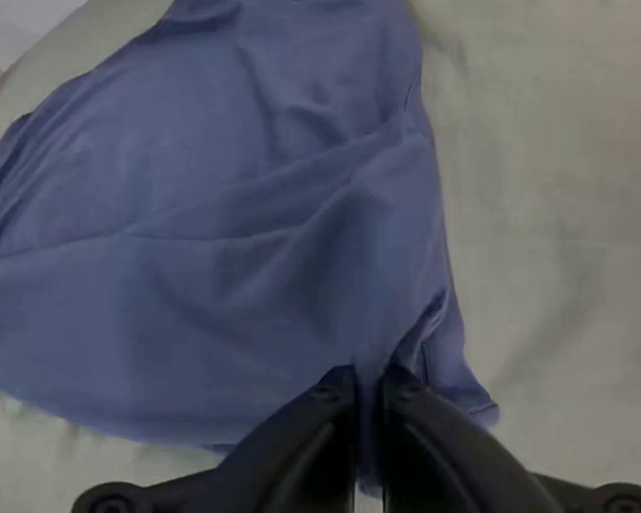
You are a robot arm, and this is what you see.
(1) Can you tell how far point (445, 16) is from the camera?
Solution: 207 millimetres
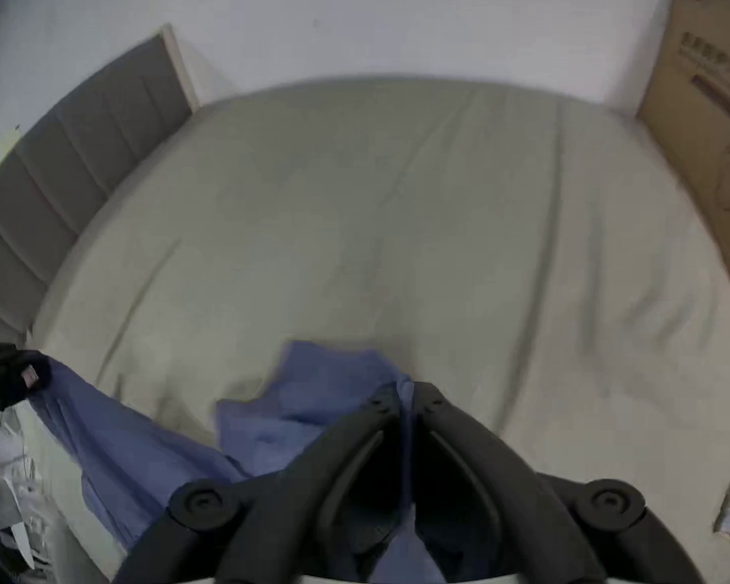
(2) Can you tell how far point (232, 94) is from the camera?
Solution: 809 millimetres
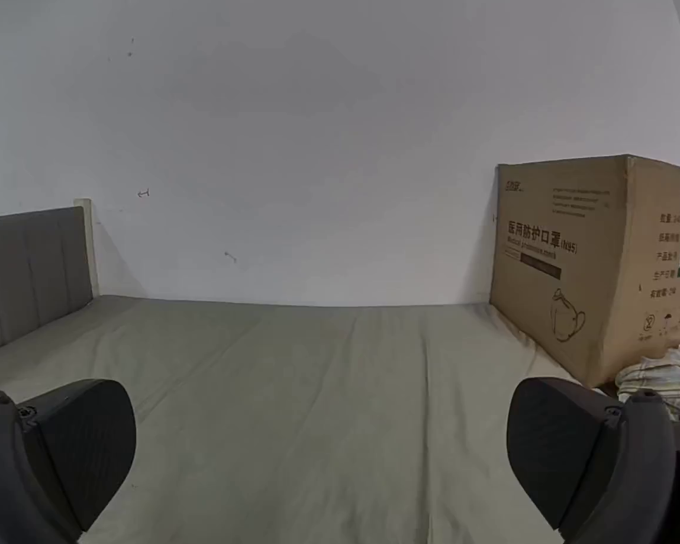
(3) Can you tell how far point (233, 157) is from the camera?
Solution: 1023 millimetres
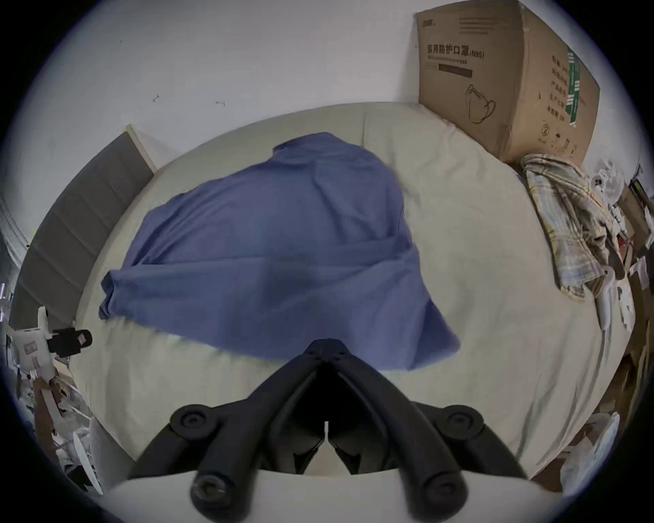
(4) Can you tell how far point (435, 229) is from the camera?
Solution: 226 millimetres
